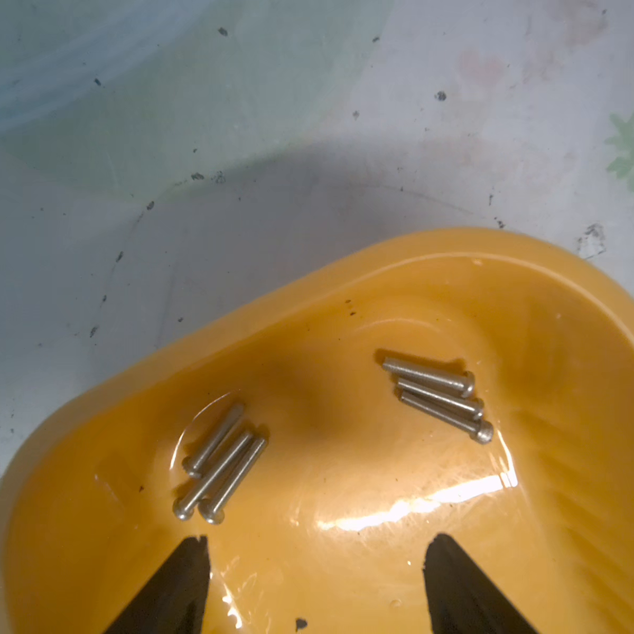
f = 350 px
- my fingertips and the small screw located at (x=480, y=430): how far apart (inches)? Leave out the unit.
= 3.0
